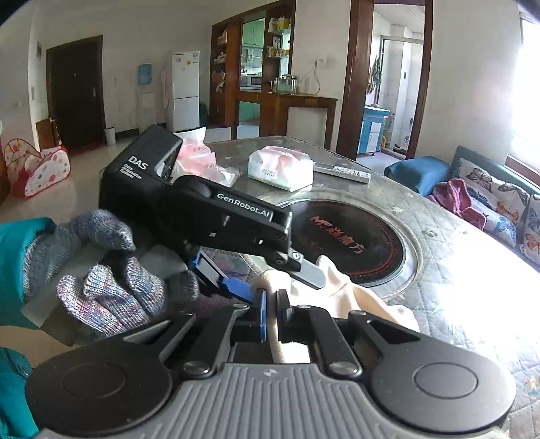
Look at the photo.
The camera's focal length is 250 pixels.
farther from camera: the remote at (x=341, y=171) than the surface at (x=423, y=177)?
Answer: no
How far is the surface at (x=86, y=311) located from the surface at (x=289, y=127), in m? Answer in a sentence.
Answer: It's about 2.85 metres.
Does the surface at (x=314, y=90) lie farther from the camera than the surface at (x=257, y=85)?
Answer: no
What's the distance to the surface at (x=86, y=311) from the camera position, in m? Tell me briefly.
Answer: 0.11 metres from the camera.
Camera-to-surface at (x=216, y=27) range, in m? Tell me briefly.
Answer: Maybe 3.19 metres.
What depth would a depth sensor at the camera report for the surface at (x=74, y=172), in m? Tell me briefly.
Answer: Roughly 2.45 metres.
I want to know how far the surface at (x=289, y=127) is from the camera. Report lengths in m. Tell me briefly.
Answer: Close to 2.65 metres.
